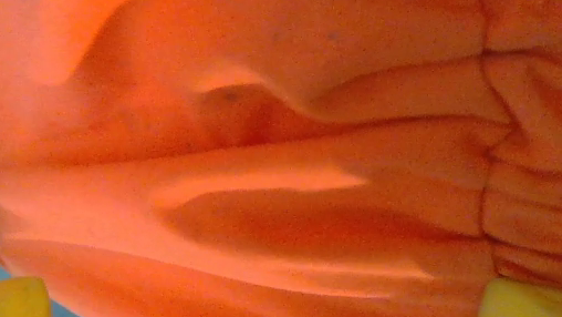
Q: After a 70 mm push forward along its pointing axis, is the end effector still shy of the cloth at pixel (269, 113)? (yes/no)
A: no
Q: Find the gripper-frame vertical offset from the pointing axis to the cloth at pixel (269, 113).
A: up by 23 mm
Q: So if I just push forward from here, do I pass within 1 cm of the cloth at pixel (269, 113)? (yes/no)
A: no
